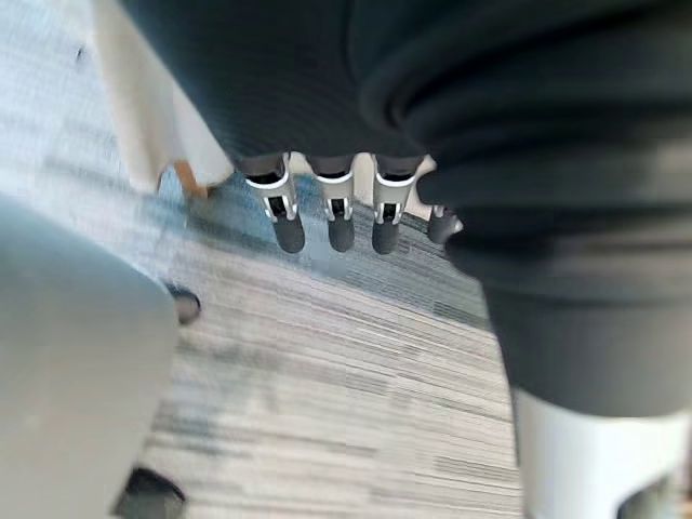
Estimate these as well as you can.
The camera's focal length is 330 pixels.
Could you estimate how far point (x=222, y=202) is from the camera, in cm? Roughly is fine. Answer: 59cm
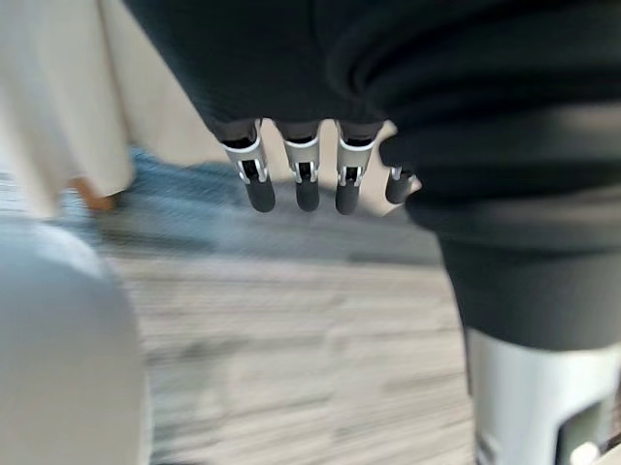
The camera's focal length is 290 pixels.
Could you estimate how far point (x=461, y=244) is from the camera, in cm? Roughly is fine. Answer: 6cm
